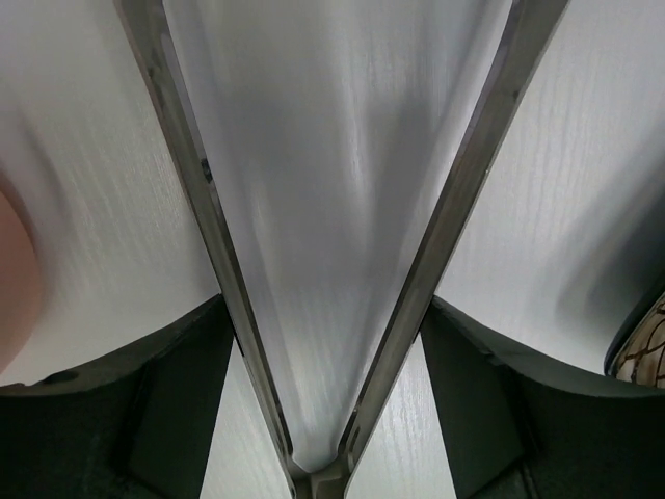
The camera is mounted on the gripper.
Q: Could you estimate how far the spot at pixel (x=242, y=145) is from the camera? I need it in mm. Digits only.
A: 125
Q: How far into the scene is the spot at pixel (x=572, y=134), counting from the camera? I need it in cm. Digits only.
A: 13.2
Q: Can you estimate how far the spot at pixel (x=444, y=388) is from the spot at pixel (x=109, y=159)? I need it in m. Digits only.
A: 0.124
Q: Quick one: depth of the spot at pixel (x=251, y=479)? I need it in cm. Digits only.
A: 19.7
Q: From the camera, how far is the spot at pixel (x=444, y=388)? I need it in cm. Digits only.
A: 12.3
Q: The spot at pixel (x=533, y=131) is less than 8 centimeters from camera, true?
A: No
